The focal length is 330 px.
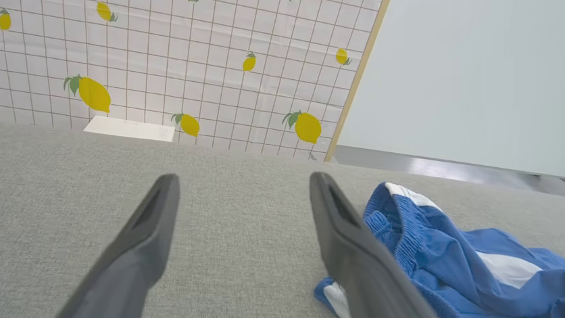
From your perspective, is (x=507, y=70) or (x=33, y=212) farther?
(x=507, y=70)

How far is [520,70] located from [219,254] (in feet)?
4.274

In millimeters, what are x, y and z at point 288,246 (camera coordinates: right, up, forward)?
(4, -72, 278)

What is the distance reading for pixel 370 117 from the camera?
117.5cm

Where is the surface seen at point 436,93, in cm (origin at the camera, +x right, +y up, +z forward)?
(50.3, 21.8, 117.6)

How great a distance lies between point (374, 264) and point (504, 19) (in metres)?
1.276

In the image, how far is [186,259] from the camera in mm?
236

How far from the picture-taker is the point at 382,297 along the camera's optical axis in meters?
0.068

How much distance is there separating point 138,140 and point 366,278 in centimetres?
36.4

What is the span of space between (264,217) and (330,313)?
101 millimetres

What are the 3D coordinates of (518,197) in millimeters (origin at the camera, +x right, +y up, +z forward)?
(337, -55, 522)

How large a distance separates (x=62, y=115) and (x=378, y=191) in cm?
84.5

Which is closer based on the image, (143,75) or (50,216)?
(50,216)

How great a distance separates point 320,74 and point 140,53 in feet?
1.512

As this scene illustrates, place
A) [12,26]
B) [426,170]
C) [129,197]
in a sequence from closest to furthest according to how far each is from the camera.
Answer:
[129,197] < [12,26] < [426,170]

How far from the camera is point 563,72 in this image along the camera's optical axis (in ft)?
4.025

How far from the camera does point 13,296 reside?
0.569 feet

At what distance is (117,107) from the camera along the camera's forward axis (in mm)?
824

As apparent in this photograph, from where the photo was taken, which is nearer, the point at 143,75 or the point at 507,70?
the point at 143,75

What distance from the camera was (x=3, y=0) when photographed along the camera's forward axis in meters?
0.642

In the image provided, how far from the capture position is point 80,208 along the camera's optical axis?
0.818ft

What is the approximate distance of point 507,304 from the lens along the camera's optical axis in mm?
260

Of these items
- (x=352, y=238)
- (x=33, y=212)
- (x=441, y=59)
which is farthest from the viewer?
(x=441, y=59)
